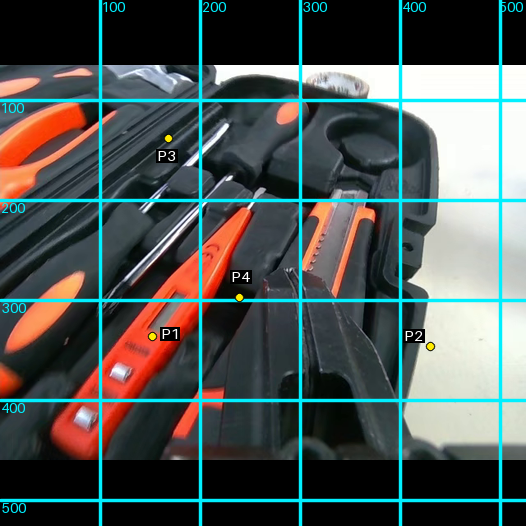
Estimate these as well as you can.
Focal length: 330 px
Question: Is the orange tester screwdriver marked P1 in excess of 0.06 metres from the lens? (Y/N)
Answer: Y

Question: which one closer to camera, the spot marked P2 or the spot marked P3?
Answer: the spot marked P2

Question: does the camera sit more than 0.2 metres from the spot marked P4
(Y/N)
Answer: N

